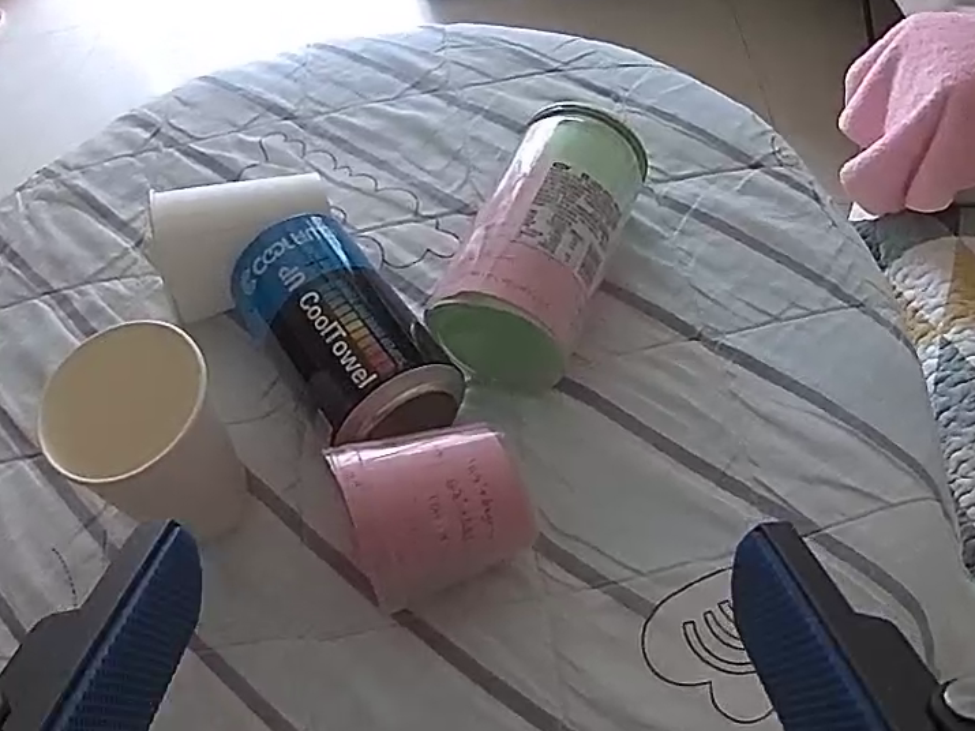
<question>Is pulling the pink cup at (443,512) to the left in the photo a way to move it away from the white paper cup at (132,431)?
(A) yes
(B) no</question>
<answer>B</answer>
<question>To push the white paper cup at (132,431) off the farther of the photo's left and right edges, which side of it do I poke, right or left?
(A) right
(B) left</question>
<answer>B</answer>
